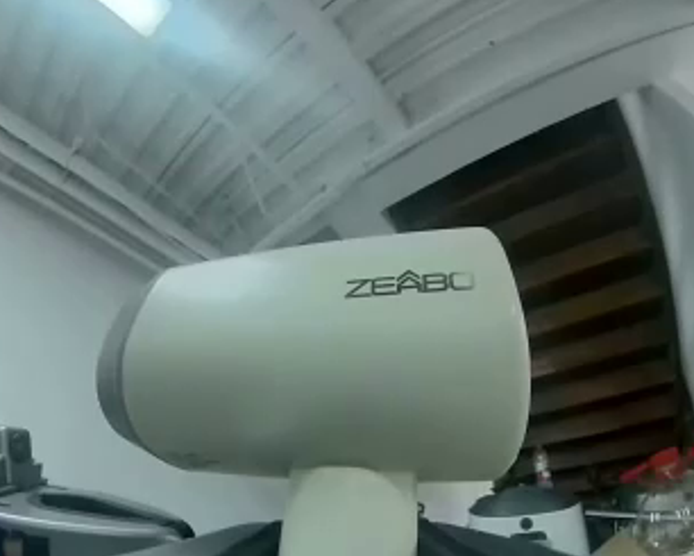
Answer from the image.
<question>Which of these two is further from the camera: the spot at (463,44), the hair dryer seen at (327,355)?</question>
<answer>The spot at (463,44).</answer>
<question>Give me the depth of the spot at (475,71). Use feet.</question>
<answer>4.6 feet.</answer>
<question>Of the spot at (71,144) and the spot at (597,119), which one is farther from the camera?</question>
<answer>The spot at (71,144).</answer>
<question>Less than 9 feet between the lens and the spot at (57,246)?</question>
<answer>Yes.</answer>
<question>The spot at (202,443) — depth in feet?</question>
<answer>0.3 feet.</answer>
<question>Depth to the spot at (32,287), please. Use feet.</question>
<answer>4.6 feet.</answer>
